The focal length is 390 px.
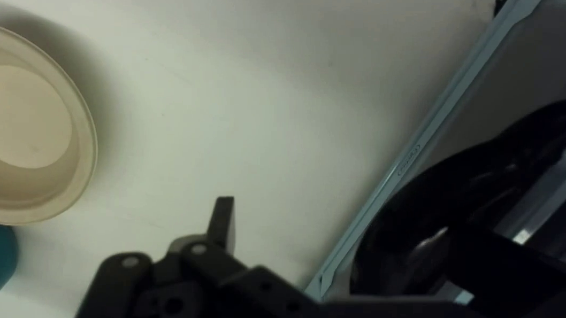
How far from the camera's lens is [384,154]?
1.099 feet

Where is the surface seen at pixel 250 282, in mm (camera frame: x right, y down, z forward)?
(-8, 30, 93)

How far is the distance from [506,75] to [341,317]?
0.865 feet

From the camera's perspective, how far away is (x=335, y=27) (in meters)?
0.294

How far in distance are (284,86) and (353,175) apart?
3.83 inches

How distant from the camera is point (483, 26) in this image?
29.6 centimetres

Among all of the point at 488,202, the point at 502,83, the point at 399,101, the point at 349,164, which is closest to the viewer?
the point at 488,202

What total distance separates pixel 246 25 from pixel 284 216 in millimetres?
168

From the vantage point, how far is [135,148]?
0.328 m

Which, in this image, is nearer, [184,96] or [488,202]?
[488,202]

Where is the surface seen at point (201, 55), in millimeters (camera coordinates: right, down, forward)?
(-62, -80, 300)

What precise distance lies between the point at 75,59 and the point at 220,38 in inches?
4.52

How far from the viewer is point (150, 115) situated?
317 millimetres

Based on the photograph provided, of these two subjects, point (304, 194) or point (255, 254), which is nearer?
point (304, 194)

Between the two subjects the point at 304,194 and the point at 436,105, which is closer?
the point at 436,105

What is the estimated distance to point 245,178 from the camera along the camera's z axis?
0.341 metres

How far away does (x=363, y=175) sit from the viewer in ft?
1.121

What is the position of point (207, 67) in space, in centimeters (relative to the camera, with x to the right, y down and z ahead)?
(-5.9, -7.1, 30.4)

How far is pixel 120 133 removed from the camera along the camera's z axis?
1.059 feet

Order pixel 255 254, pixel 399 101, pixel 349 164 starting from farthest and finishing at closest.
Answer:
1. pixel 255 254
2. pixel 349 164
3. pixel 399 101

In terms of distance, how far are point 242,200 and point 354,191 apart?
99 millimetres

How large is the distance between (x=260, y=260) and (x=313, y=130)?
0.139m

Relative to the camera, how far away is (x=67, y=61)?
0.980 feet
